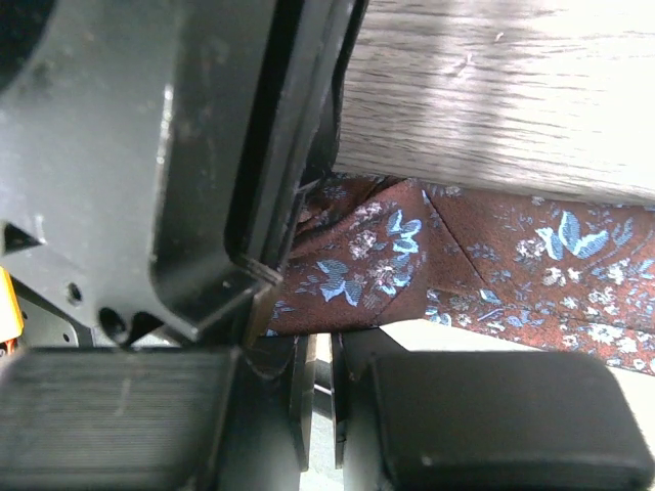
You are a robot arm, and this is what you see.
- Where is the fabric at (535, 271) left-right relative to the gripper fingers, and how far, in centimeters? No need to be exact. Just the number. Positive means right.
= +6
